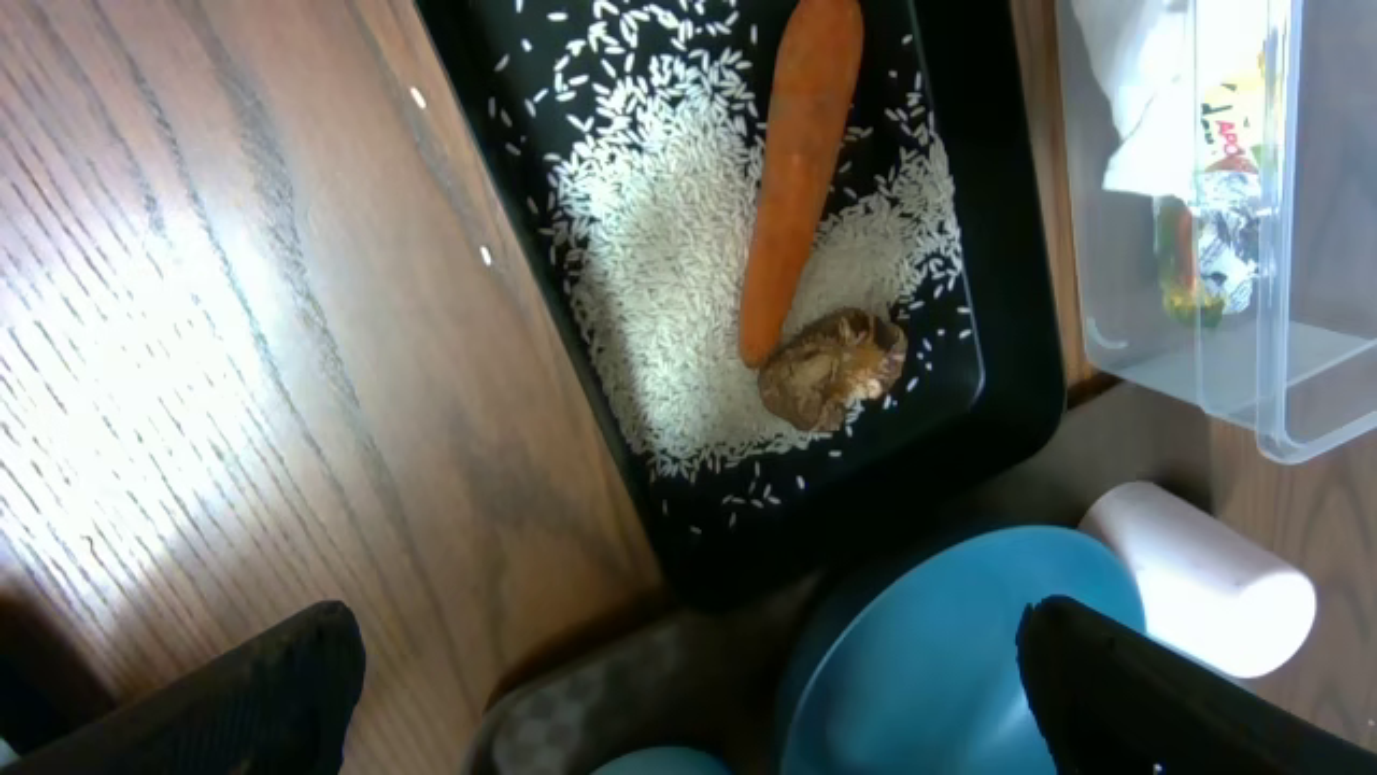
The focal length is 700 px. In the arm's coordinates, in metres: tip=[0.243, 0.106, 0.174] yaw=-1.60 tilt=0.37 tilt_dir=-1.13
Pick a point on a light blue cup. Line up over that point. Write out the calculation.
Light blue cup: pixel (900, 696)
Going straight down, the gripper lands at: (531, 344)
Error right in the image ≈ 0.183 m
Error up in the image ≈ -0.204 m
Image right, in the arm's axes = (cos(yaw), sin(yaw)) = (cos(-1.60), sin(-1.60)) = (-0.029, -1.000)
Image up, in the arm's axes = (-sin(yaw), cos(yaw)) = (1.000, -0.029)
Move = error right · image right + error up · image up = 0.183 · (-0.029, -1.000) + (-0.204) · (1.000, -0.029) = (-0.209, -0.177) m
New position = tip + move = (0.243, 0.106) + (-0.209, -0.177) = (0.034, -0.071) m
Length of the move = √((-0.209)² + (-0.177)²) = 0.274 m
Lined up before moving (within 0.02 m)? 0.274 ≥ 0.02, so no
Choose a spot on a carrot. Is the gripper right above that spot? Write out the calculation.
Carrot: pixel (825, 33)
Going straight down, the gripper lands at: (531, 344)
Error right in the image ≈ 0.099 m
Error up in the image ≈ 0.109 m
Image right, in the arm's axes = (cos(yaw), sin(yaw)) = (cos(-1.60), sin(-1.60)) = (-0.029, -1.000)
Image up, in the arm's axes = (-sin(yaw), cos(yaw)) = (1.000, -0.029)
Move = error right · image right + error up · image up = 0.099 · (-0.029, -1.000) + 0.109 · (1.000, -0.029) = (0.106, -0.102) m
New position = tip + move = (0.243, 0.106) + (0.106, -0.102) = (0.349, 0.004) m
Length of the move = √(0.106² + (-0.102)²) = 0.147 m
Lined up (within 0.02 m)? 0.147 ≥ 0.02, so no
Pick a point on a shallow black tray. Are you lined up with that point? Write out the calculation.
Shallow black tray: pixel (973, 423)
Going straight down, the gripper lands at: (531, 344)
Error right in the image ≈ 0.200 m
Error up in the image ≈ -0.047 m
Image right, in the arm's axes = (cos(yaw), sin(yaw)) = (cos(-1.60), sin(-1.60)) = (-0.029, -1.000)
Image up, in the arm's axes = (-sin(yaw), cos(yaw)) = (1.000, -0.029)
Move = error right · image right + error up · image up = 0.200 · (-0.029, -1.000) + (-0.047) · (1.000, -0.029) = (-0.053, -0.199) m
New position = tip + move = (0.243, 0.106) + (-0.053, -0.199) = (0.190, -0.093) m
Length of the move = √((-0.053)² + (-0.199)²) = 0.206 m
Lined up (within 0.02 m)? 0.206 ≥ 0.02, so no
